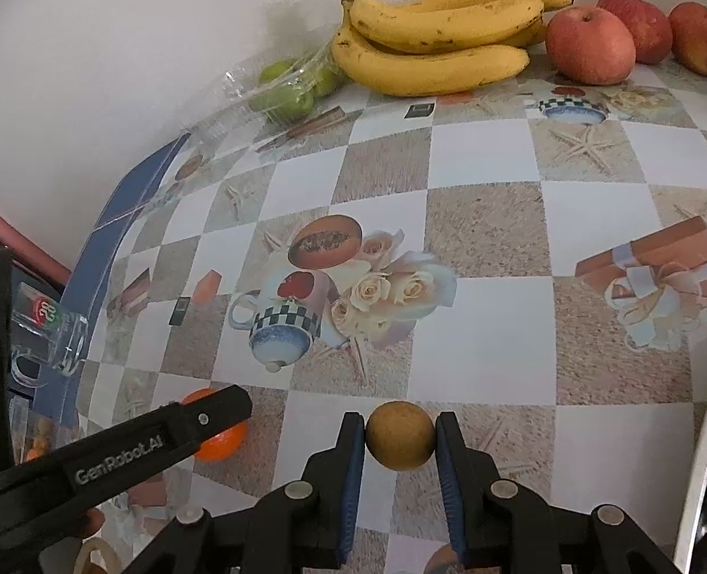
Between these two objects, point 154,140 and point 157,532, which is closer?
point 157,532

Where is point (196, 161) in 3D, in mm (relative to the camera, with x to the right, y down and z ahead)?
(-202, -163, 404)

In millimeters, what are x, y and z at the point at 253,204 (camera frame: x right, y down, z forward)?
(-83, -69, 280)

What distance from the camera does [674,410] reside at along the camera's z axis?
95mm

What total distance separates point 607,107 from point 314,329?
0.250 m

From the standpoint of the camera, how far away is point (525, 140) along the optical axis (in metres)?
0.193

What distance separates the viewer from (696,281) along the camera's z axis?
11.1 cm

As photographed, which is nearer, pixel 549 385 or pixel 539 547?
pixel 539 547

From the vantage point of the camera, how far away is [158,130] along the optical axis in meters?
0.514

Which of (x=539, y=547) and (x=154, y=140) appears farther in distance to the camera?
(x=154, y=140)

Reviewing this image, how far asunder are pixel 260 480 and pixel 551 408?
0.486 ft

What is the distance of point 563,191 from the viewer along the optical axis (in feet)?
0.543

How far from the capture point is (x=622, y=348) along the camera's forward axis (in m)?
0.118

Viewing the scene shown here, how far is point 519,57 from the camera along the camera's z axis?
0.210 metres

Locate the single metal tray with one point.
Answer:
(705, 455)

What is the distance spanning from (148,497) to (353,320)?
0.198 meters

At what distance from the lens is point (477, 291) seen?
0.162 meters

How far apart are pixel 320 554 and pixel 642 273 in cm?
17.2
